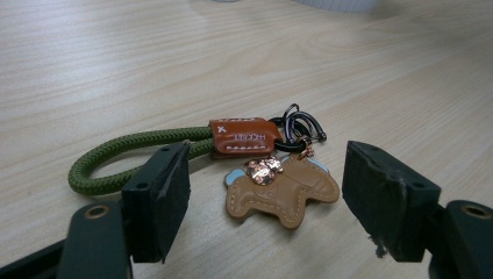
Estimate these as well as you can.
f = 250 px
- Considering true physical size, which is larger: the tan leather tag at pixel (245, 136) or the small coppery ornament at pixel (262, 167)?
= tan leather tag
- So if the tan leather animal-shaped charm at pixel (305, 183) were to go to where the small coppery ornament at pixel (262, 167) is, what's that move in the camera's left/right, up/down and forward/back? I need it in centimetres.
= left by 2.1; up by 0.7; forward by 0.4
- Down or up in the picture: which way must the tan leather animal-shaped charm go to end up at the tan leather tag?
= up
